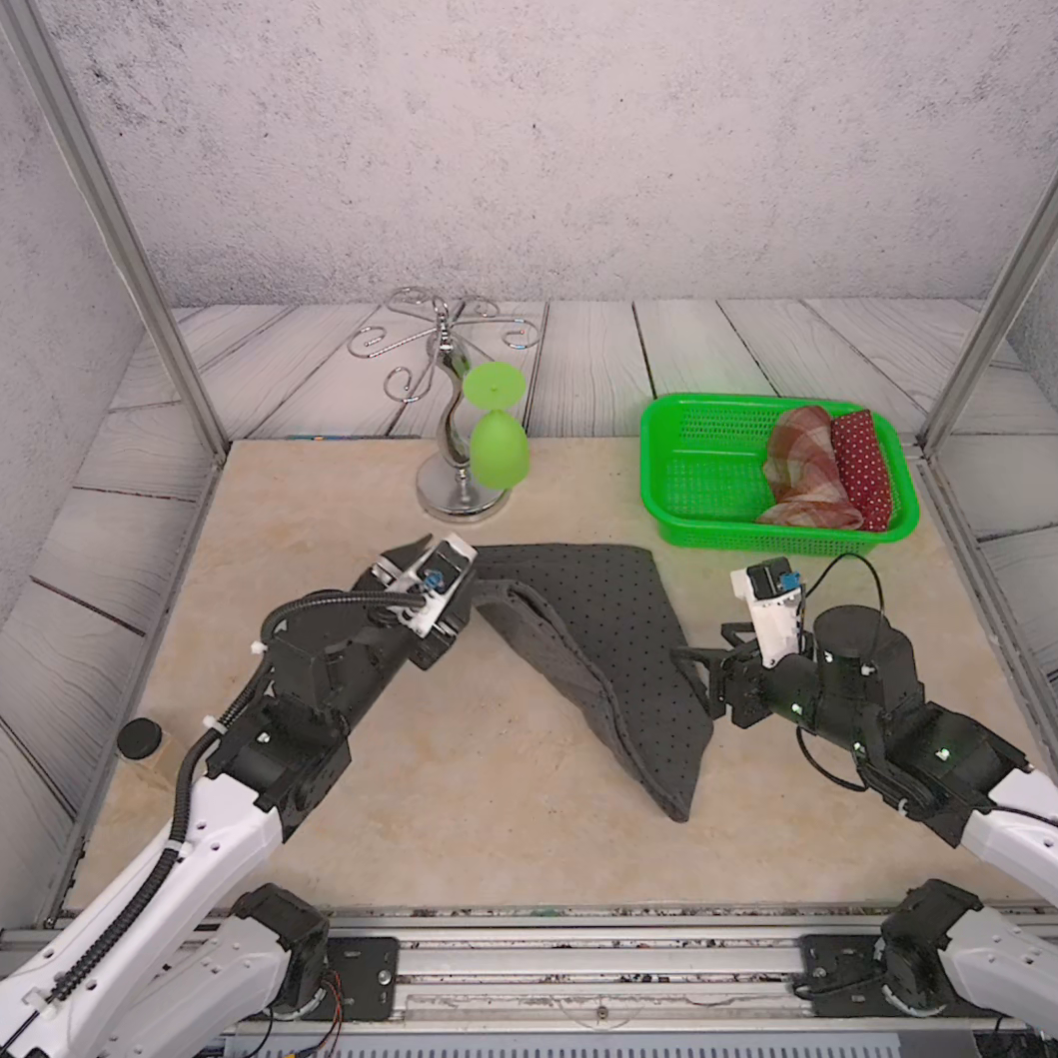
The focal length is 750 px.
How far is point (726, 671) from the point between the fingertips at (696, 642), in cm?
9.5
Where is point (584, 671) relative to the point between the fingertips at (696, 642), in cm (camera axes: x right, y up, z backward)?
-11.3, -3.4, -1.9
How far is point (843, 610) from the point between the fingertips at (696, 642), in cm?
19.0
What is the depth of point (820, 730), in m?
0.633
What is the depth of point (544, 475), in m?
1.208
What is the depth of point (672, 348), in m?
1.143
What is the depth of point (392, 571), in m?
0.671
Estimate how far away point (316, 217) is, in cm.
98.3
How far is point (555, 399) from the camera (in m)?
1.215
